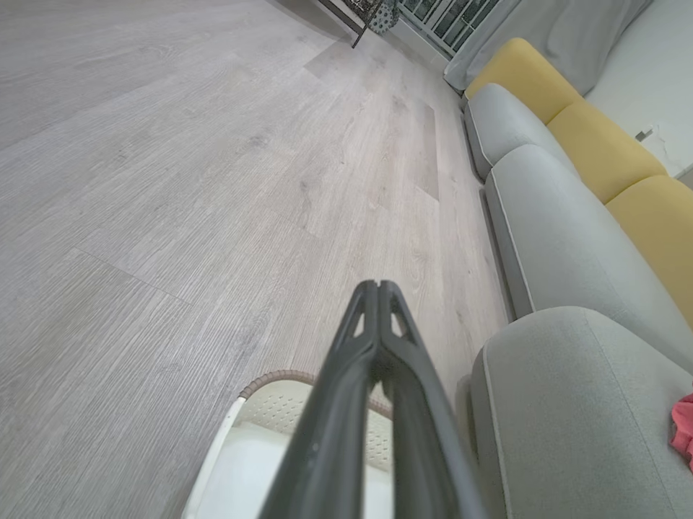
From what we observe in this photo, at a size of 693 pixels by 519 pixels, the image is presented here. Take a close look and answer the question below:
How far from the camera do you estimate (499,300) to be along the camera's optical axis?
116.2cm

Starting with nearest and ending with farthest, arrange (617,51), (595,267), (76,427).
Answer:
(76,427)
(595,267)
(617,51)

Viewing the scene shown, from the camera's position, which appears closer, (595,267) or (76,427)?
(76,427)

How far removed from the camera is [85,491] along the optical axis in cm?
39.8

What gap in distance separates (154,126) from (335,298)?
53.1 cm

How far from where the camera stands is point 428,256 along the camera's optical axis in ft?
3.566

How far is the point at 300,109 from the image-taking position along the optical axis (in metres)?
1.201

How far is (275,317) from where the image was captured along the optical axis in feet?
2.159

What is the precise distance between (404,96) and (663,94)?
1.827 meters

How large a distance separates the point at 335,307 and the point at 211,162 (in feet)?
1.391

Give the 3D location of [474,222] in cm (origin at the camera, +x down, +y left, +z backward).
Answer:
(-16.1, -55.0, -147.5)

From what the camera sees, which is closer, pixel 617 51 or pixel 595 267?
pixel 595 267

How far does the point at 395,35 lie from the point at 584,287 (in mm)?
3121

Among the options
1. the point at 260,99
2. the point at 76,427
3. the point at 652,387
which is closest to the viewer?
the point at 76,427

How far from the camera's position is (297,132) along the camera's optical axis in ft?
3.605

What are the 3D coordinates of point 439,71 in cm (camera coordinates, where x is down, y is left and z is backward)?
(-183.6, -90.2, -329.9)

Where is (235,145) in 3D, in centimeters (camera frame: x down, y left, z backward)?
(-28.1, 27.1, -89.5)

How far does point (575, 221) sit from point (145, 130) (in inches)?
48.33

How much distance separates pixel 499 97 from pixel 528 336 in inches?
80.87

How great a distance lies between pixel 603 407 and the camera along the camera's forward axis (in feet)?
1.559

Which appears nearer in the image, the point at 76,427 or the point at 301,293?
the point at 76,427

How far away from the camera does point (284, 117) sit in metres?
1.115

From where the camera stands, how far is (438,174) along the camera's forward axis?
158.4 centimetres
